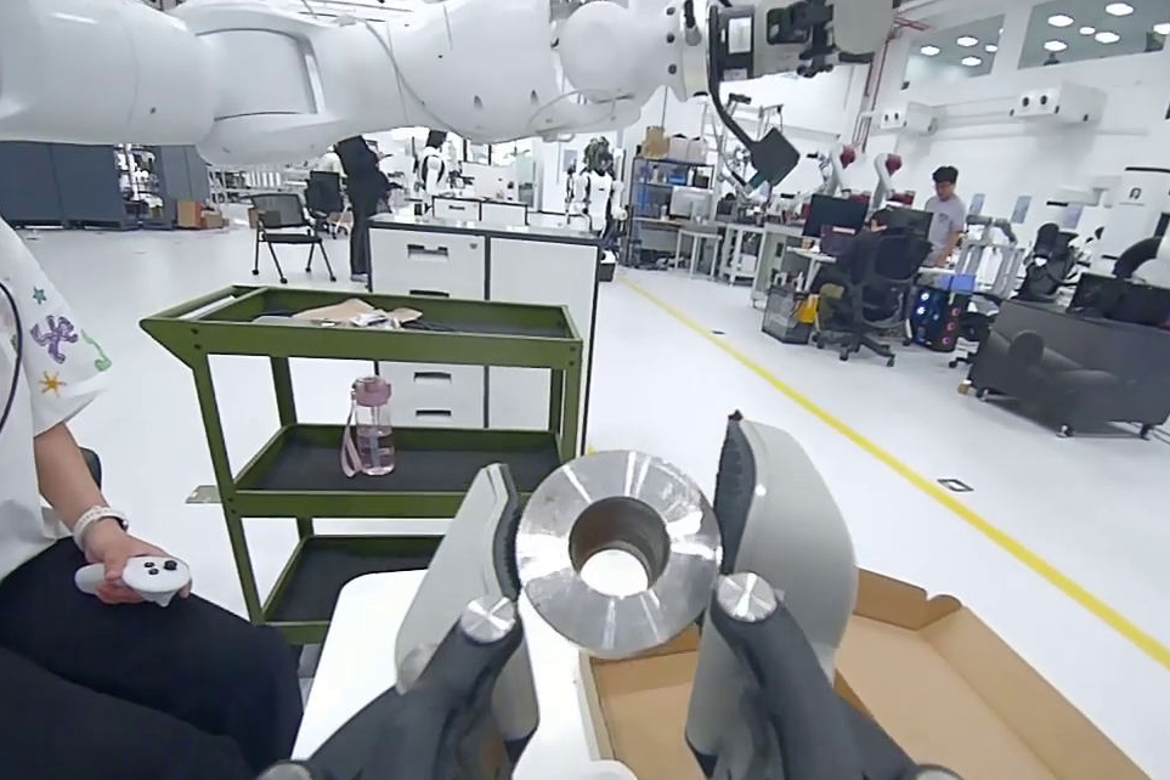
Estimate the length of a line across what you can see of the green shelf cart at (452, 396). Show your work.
True size ≈ 71.2 cm
Edge pixels: (217, 485), (583, 348)
Size in the image = sqrt((583 - 217)^2 + (485 - 348)^2) = 391 px
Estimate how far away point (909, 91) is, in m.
6.24
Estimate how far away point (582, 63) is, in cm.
48.1
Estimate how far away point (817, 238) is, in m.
4.51
